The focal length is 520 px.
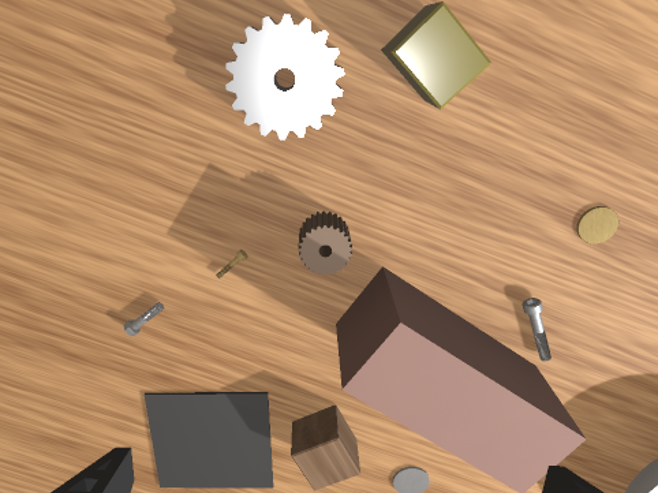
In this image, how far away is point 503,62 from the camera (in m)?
0.240

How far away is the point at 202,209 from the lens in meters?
0.260

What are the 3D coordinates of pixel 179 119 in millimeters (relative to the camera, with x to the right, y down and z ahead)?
(-71, -60, 243)

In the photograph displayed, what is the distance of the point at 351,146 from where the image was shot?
25.1cm

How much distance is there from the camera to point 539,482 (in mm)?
334

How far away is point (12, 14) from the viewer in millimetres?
223

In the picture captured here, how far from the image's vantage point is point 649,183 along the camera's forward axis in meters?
0.264

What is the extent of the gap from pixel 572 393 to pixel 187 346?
0.222 m

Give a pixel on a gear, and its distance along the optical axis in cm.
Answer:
(320, 235), 24.4 cm

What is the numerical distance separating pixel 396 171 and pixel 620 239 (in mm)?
120

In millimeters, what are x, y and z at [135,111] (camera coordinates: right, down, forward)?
(-91, -64, 241)

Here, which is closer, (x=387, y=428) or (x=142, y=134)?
(x=142, y=134)

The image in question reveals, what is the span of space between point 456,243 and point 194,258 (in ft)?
0.445

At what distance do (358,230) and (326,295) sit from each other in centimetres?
4.0

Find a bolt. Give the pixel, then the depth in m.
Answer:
[232, 262], 0.267 m

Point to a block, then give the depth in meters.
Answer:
(452, 383), 0.234 meters

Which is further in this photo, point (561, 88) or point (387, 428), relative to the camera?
point (387, 428)

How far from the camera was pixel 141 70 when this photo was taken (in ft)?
0.769

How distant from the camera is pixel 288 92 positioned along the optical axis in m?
0.223
